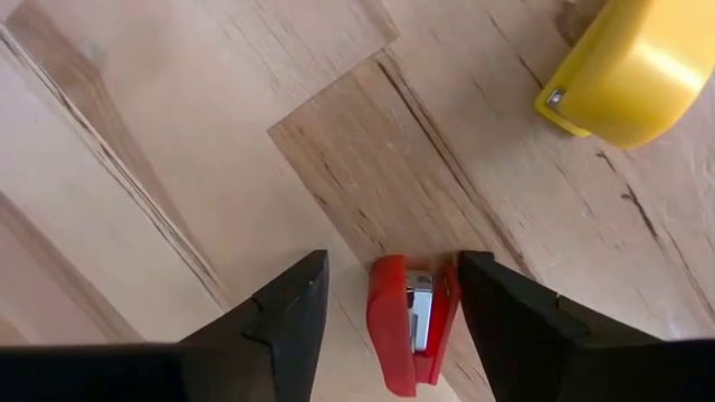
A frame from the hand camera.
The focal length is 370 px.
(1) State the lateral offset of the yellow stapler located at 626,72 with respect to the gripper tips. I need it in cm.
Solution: Just about 3.9 centimeters right.
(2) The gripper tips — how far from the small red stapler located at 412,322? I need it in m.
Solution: About 0.017 meters from the small red stapler located at 412,322.
